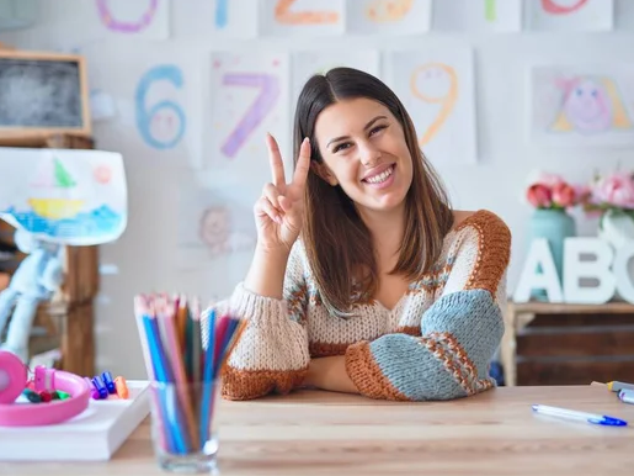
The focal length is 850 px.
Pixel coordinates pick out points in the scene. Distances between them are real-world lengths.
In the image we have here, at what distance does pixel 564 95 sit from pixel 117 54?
4.57 feet

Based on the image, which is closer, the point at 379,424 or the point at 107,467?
the point at 107,467

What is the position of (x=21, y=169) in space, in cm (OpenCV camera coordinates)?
(-83, -19, 238)

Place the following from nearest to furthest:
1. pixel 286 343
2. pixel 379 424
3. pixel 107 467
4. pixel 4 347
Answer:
1. pixel 107 467
2. pixel 379 424
3. pixel 286 343
4. pixel 4 347

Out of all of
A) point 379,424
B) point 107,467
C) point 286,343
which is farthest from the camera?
point 286,343

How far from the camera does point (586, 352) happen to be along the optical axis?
2649 millimetres

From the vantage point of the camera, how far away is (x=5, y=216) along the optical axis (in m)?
2.36

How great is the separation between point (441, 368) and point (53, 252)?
5.04 ft

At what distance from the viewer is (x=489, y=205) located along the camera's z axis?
267cm

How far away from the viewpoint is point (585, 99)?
2.65 metres

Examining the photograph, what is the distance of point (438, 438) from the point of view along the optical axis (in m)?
0.94

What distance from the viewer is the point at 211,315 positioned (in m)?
0.84

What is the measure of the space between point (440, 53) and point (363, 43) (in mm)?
238

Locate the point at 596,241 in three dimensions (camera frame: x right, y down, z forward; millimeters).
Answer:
(791, 9, 2416)

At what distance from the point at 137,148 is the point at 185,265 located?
391mm

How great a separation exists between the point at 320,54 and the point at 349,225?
1191 millimetres

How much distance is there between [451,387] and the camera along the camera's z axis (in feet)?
3.81

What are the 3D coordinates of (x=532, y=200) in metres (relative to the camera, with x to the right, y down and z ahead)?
(0.63, -0.11, 2.50)

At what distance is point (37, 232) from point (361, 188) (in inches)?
47.8

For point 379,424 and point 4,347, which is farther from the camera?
point 4,347

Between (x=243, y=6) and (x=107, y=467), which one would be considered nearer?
(x=107, y=467)

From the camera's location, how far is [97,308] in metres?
2.66

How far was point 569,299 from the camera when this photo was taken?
2.42 meters
